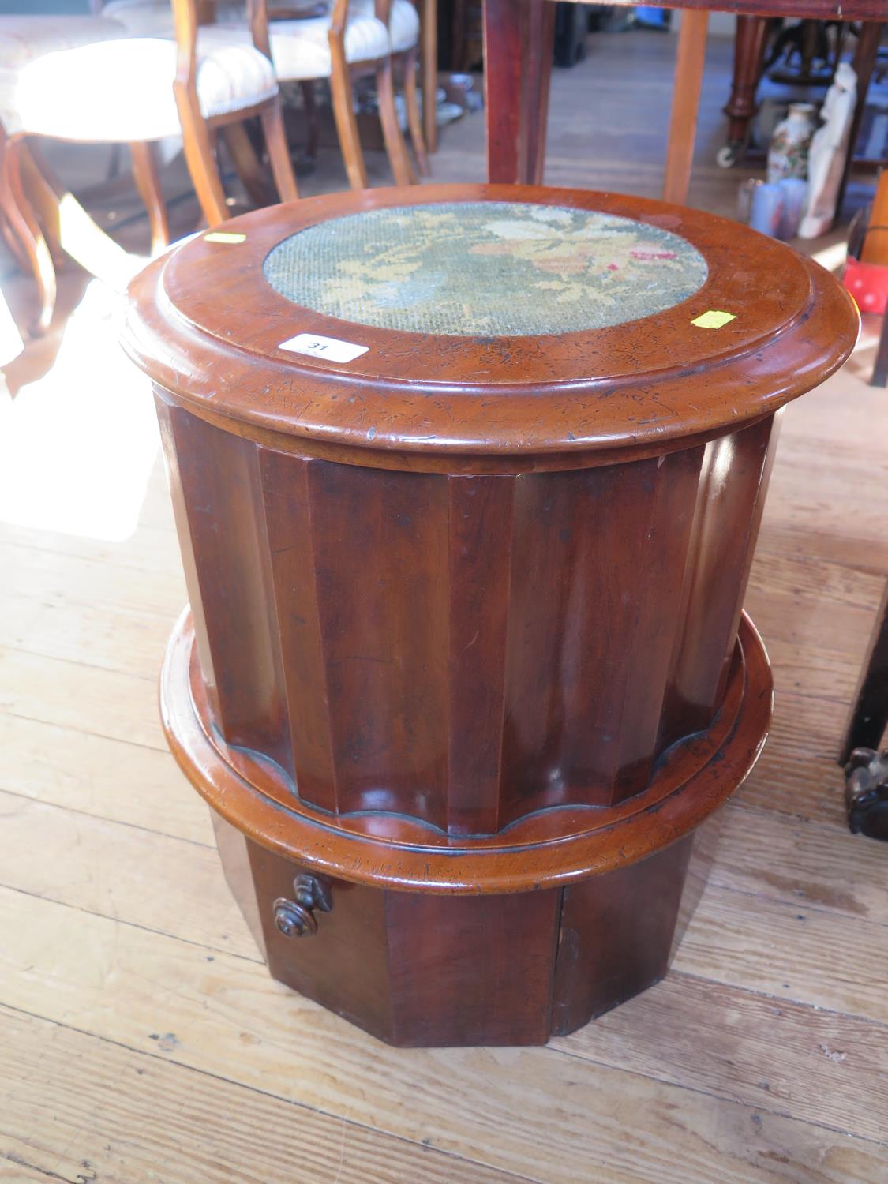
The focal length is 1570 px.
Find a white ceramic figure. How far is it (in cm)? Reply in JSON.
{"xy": [829, 153], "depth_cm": 263.5}
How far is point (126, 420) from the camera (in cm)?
200.9
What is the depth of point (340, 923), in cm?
107.6
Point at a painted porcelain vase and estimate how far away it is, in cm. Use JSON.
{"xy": [791, 144], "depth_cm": 271.8}
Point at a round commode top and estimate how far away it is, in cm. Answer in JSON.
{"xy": [485, 321], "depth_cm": 95.2}
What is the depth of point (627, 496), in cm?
89.8
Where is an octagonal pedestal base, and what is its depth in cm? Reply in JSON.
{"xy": [464, 897], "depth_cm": 103.8}
